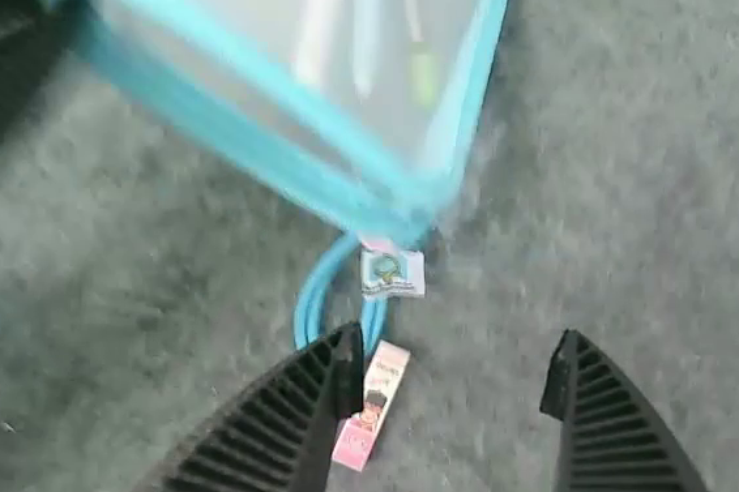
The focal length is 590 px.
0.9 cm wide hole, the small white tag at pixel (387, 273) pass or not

No

